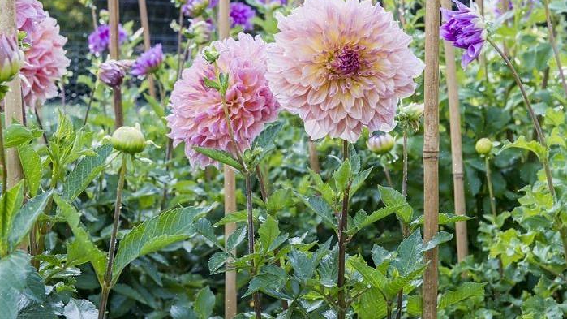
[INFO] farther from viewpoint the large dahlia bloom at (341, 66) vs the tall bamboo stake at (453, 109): The tall bamboo stake.
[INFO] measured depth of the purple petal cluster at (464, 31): 1.6 meters.
